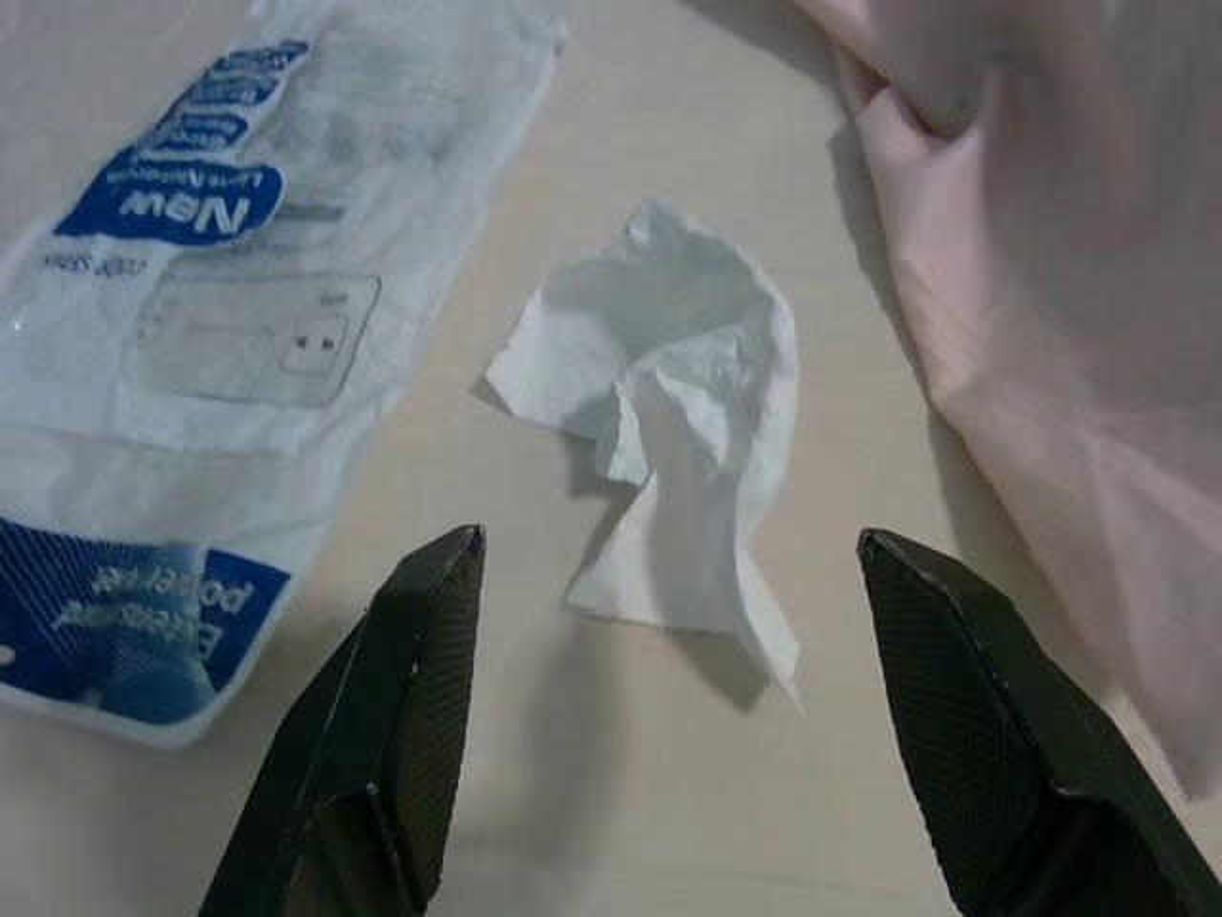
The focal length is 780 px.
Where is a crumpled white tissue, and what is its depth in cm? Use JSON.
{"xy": [665, 449], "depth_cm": 20.4}
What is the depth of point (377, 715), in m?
0.072
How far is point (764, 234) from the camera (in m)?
0.277
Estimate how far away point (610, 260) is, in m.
0.232
